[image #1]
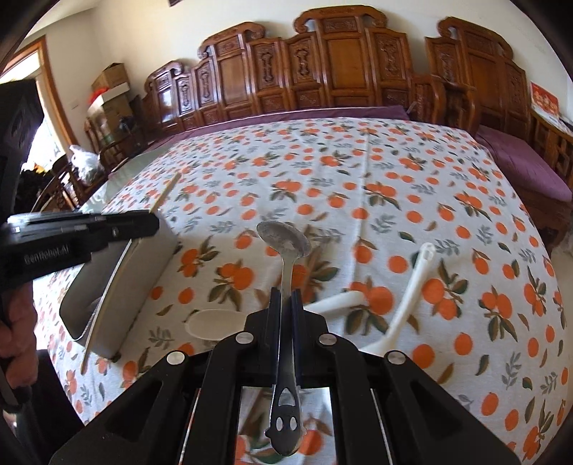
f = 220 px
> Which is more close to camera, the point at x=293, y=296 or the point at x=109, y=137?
point at x=293, y=296
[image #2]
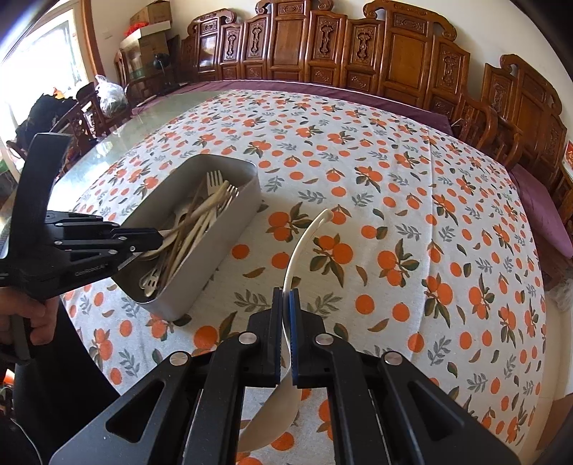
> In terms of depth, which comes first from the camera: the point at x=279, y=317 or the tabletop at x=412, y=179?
point at x=279, y=317
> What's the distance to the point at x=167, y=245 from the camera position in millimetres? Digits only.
239
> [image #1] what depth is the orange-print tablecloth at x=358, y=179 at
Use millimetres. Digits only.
306
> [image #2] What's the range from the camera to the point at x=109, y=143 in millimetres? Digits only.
536
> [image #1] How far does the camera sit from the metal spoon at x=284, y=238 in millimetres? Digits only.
155
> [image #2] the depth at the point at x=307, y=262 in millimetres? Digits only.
238
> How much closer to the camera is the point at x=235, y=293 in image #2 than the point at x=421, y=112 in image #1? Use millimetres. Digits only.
413
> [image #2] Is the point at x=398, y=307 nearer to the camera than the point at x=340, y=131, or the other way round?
point at x=398, y=307
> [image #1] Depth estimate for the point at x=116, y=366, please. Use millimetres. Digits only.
166
